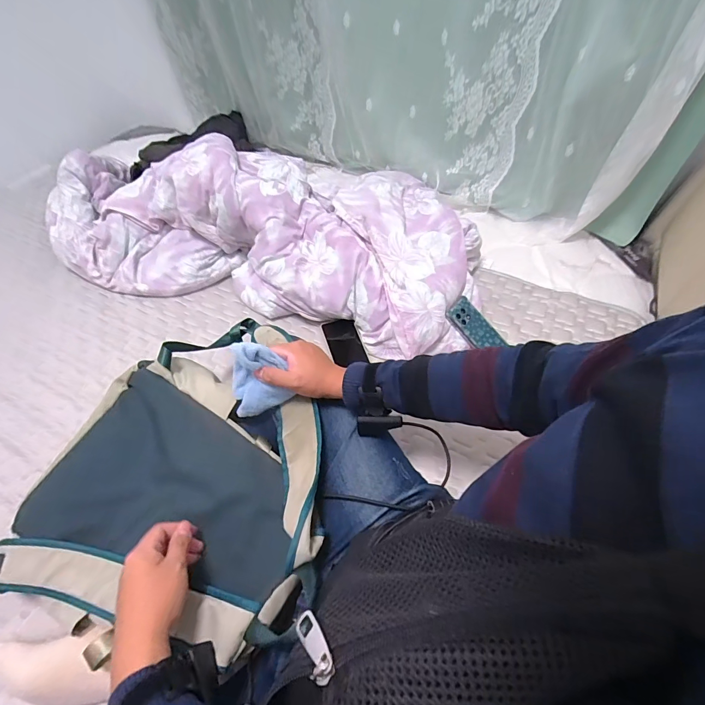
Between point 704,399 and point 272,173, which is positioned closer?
point 704,399

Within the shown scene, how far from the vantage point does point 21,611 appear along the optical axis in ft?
1.871

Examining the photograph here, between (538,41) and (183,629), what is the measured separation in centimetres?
133.1

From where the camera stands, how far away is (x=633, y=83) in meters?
0.820

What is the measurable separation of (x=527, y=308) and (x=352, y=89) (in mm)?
859

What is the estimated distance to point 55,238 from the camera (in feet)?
3.315

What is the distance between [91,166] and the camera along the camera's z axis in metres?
1.010

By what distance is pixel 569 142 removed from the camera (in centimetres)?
94.4

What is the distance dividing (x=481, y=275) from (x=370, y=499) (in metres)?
0.681

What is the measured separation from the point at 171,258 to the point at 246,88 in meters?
0.796

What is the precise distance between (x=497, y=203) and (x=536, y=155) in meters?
0.153

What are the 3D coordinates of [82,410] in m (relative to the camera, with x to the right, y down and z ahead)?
(-0.567, 0.122, 0.783)

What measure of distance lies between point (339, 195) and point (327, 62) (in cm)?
55.6

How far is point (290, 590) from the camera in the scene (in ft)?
1.472

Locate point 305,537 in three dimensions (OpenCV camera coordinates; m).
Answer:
(-0.059, 0.231, 0.465)

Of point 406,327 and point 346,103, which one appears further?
point 346,103

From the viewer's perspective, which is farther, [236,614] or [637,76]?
[637,76]

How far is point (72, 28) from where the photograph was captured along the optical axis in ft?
4.667

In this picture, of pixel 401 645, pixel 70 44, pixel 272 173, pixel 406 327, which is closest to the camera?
pixel 401 645

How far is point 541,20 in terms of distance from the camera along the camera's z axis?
33.77 inches

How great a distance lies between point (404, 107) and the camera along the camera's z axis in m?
1.120

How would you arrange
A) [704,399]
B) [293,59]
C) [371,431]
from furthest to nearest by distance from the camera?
1. [293,59]
2. [371,431]
3. [704,399]

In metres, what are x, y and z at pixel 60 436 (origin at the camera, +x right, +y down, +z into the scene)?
(-0.585, 0.169, 0.747)
